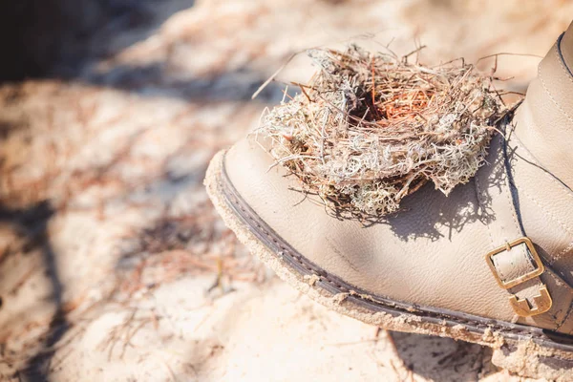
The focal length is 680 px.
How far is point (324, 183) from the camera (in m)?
0.313
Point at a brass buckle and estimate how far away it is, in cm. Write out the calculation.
Location: (536, 272)
Endpoints: (507, 243), (538, 313)
Size in the image = √((538 − 507)² + (313 − 243)²) = 77 px
Actual size ≈ 3.4 cm
Distance from the camera = focal length × actual size ÷ size in the image = 680 × 3.4 ÷ 77 = 30.0 cm
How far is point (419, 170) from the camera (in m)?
0.303
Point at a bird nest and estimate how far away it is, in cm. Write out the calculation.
Location: (382, 128)
Endpoints: (258, 132), (506, 111)
Size in the image = √((506 − 258)² + (132 − 111)²) = 249 px
Actual size ≈ 11.5 cm
Distance from the camera = focal length × actual size ÷ size in the image = 680 × 11.5 ÷ 249 = 31.4 cm
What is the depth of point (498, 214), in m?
0.304
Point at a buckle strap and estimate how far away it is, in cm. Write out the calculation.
Location: (510, 240)
Endpoints: (493, 138), (529, 316)
Size in the image = √((529 − 493)² + (316 − 138)²) = 182 px
Actual size ≈ 8.0 cm
Distance from the camera = focal length × actual size ÷ size in the image = 680 × 8.0 ÷ 182 = 29.9 cm
